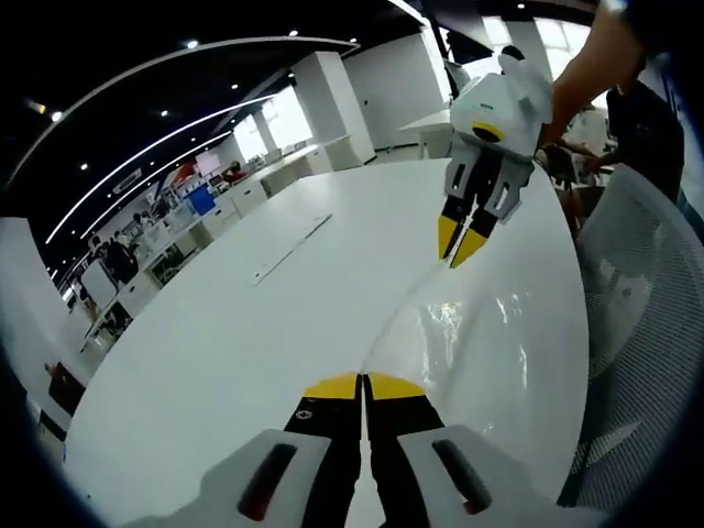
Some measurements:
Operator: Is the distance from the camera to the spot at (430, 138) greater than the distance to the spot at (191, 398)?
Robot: yes
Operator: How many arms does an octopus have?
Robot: Eight
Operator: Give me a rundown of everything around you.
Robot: I'm over a white table in a large office with a black ceiling and strip lights. My gripper is at the bottom of the view, and a second gripper with yellow tips, with someone's arm beside it, is near a shiny, clear plastic-looking item on the table. There are cluttered desks and bright windows in the background, and a grey mesh surface on the right.
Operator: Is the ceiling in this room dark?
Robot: Yes, it's black
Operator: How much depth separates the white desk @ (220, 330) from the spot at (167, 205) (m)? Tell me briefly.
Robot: 3.13 m.
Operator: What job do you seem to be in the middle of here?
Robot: Handling a clear plastic sheet or bag with two grippers
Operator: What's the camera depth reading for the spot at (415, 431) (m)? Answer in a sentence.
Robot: It's 0.06 m away.
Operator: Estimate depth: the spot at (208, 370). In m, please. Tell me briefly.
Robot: About 0.31 m.
